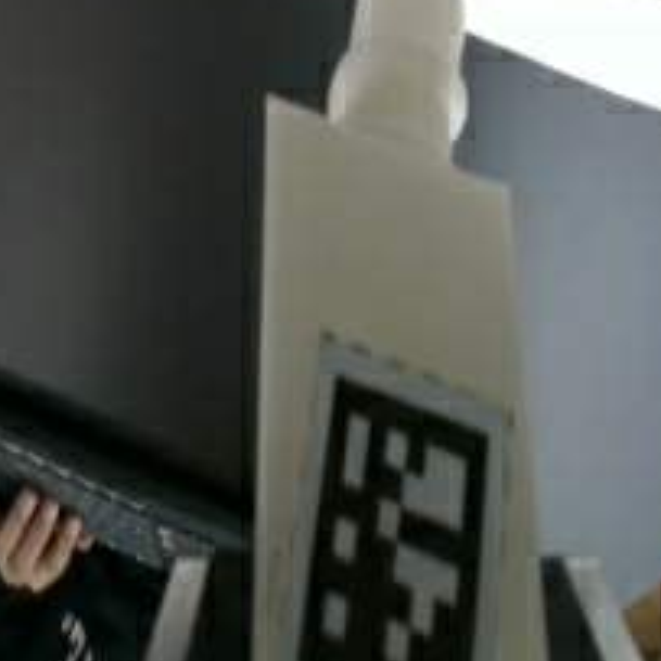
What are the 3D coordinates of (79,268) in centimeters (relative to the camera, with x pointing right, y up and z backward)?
(-15.6, 2.2, -32.8)

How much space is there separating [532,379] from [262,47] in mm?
172

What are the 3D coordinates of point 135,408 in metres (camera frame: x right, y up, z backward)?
(-0.154, -0.035, -0.413)

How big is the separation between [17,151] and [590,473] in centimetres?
34.5

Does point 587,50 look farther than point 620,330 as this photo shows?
No

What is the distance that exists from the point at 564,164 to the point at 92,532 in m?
0.489

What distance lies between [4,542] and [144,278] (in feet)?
0.956

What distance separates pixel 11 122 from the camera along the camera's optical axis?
27.3 cm

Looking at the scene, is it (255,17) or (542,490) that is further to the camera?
(542,490)

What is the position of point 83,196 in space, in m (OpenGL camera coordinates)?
(-0.137, 0.042, -0.290)

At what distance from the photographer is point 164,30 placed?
0.220 m

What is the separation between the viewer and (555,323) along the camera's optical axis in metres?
0.252

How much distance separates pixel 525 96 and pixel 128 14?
0.164 m

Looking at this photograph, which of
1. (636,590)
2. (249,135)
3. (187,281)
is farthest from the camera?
(636,590)

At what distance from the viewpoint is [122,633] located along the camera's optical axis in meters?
0.787

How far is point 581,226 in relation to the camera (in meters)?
0.218

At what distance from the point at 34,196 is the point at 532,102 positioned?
26.8 cm

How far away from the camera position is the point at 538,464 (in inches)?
12.46

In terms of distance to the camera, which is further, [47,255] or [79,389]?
[79,389]

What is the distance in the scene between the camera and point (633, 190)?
0.203 meters

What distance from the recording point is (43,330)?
0.380 metres

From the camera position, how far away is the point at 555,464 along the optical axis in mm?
313

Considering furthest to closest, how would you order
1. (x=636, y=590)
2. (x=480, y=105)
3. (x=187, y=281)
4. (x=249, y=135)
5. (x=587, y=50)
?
(x=636, y=590) → (x=187, y=281) → (x=249, y=135) → (x=480, y=105) → (x=587, y=50)
